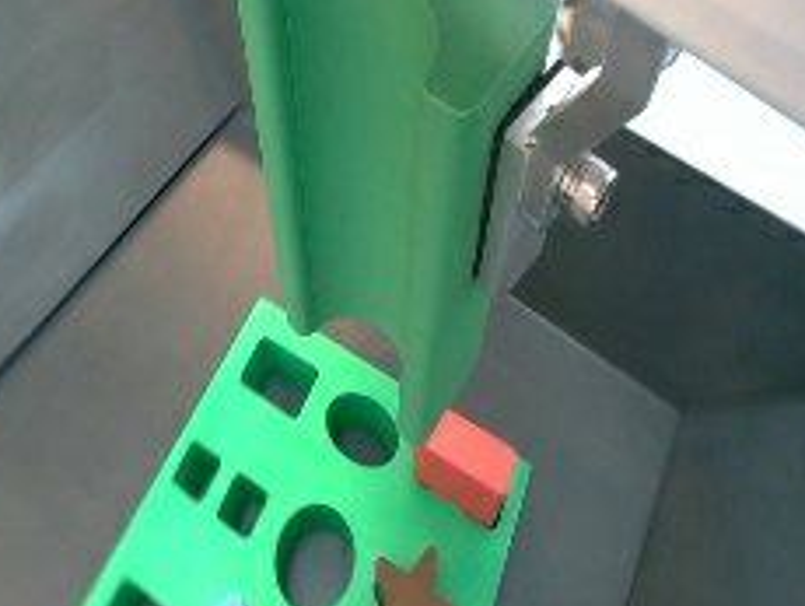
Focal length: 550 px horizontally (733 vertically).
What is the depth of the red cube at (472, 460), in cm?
35.7
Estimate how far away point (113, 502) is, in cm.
41.9
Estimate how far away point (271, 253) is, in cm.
52.2
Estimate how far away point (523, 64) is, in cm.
11.0
